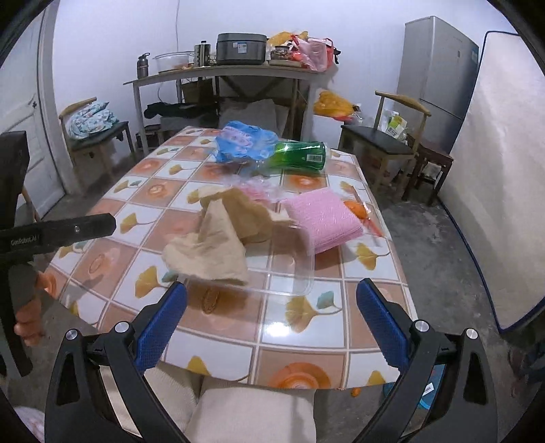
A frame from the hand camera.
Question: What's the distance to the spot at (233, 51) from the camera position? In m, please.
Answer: 0.784 m

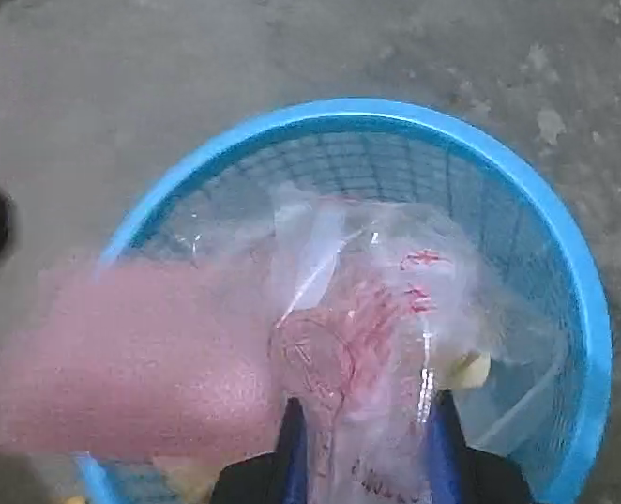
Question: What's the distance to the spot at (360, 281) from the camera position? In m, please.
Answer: 0.118 m

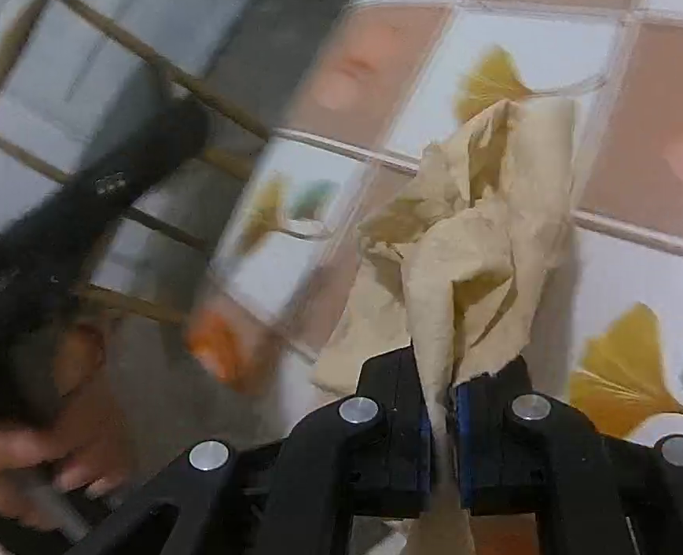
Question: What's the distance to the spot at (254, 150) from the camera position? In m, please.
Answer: 1.241 m

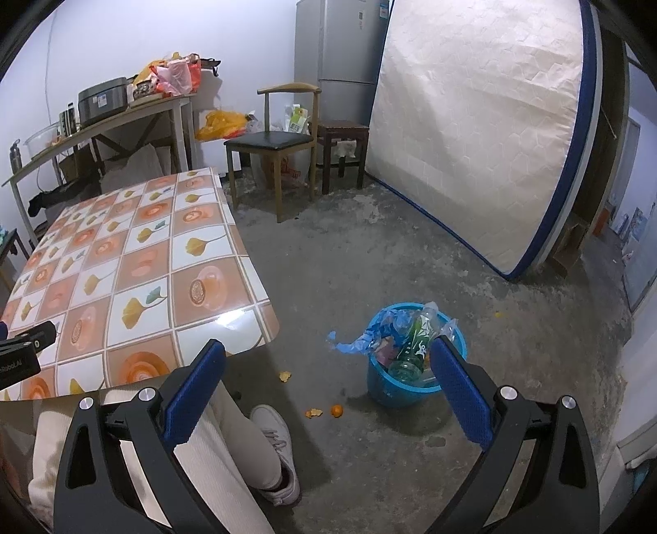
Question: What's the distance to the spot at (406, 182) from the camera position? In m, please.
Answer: 1.518 m

